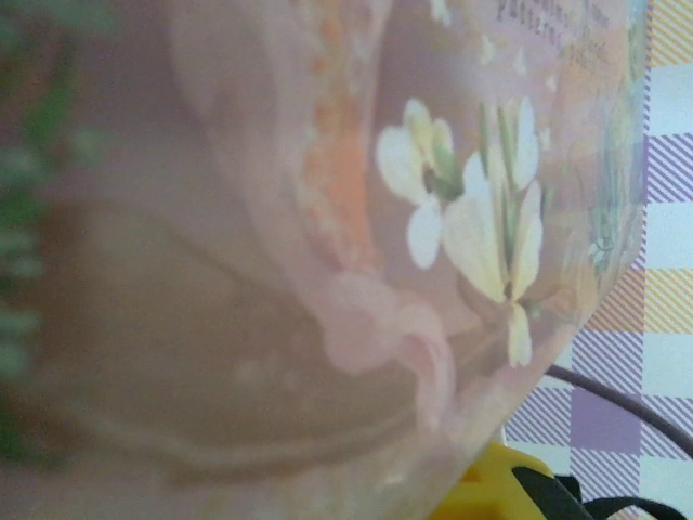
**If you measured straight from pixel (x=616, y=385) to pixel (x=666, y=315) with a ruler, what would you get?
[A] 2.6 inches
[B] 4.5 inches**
[B]

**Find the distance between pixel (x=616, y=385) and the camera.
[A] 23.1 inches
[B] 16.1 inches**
[A]

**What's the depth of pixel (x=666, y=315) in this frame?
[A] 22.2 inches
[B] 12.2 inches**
[A]

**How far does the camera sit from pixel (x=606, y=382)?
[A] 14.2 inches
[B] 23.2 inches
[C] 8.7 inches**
[B]

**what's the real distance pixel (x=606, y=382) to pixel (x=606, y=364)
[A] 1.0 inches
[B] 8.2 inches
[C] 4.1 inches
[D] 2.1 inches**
[A]

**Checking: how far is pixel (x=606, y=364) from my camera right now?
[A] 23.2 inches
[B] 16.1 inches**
[A]

